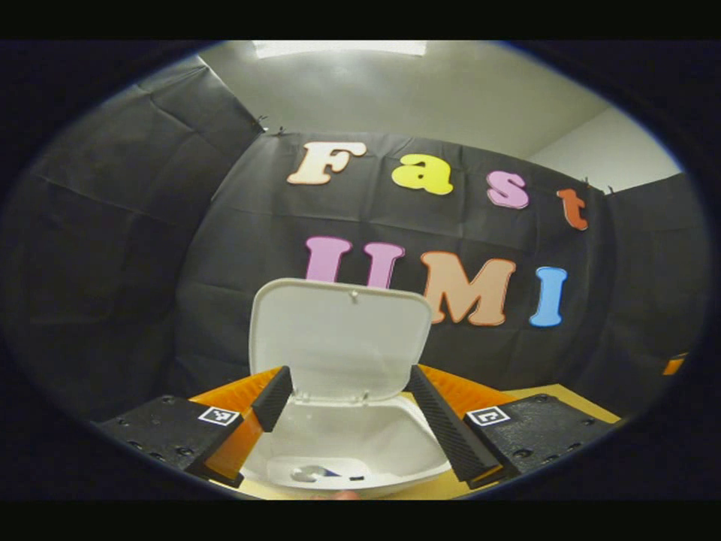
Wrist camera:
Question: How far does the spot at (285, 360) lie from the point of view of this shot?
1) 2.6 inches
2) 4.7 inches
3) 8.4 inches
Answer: 3

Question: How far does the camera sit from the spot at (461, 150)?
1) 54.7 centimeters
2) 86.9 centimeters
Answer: 2

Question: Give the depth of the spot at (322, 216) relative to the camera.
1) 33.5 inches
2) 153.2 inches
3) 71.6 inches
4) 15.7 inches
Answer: 1

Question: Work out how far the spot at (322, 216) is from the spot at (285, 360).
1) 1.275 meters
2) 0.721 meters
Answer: 2

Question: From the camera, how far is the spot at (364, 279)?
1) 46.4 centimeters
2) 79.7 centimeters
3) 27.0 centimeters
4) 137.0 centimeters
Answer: 2

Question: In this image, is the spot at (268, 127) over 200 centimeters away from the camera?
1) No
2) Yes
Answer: 1

